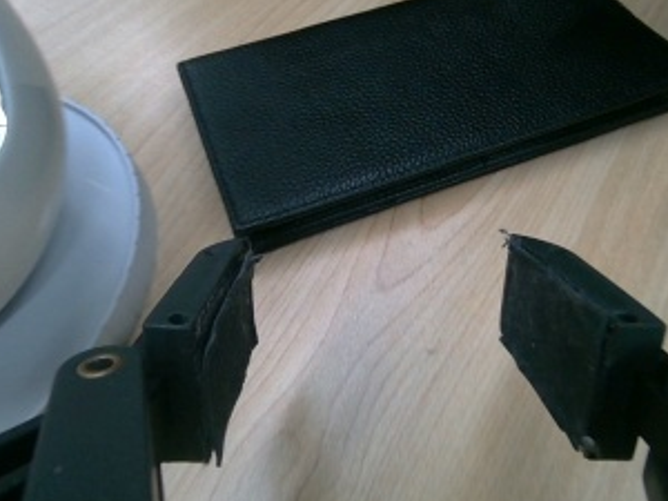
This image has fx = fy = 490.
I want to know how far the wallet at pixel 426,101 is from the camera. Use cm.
Measured from the camera, the wallet at pixel 426,101 is 18.3 cm away.
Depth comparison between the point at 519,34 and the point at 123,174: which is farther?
Comparing the point at 519,34 with the point at 123,174, the object at greater depth is the point at 519,34.
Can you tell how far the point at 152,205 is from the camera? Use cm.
The camera's distance to the point at 152,205 comes out to 17.7 cm.
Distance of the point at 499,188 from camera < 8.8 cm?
No
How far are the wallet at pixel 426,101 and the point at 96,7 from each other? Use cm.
Between the wallet at pixel 426,101 and the point at 96,7, the distance is 18.8 cm.
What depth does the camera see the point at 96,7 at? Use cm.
In this image, the depth of the point at 96,7 is roughly 25.0 cm.
